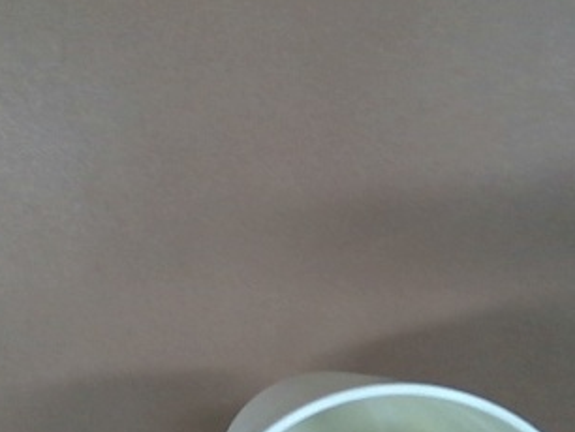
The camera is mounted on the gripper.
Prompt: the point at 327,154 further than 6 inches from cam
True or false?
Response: true

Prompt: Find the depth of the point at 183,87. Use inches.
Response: Close to 9.8 inches.

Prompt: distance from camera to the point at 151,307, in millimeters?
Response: The point at 151,307 sits about 249 millimeters away.

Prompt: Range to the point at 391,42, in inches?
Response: Depth: 9.9 inches.

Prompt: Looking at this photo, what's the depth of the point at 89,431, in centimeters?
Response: Looks like 24.8 centimeters.

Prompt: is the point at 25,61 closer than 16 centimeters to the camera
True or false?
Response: false

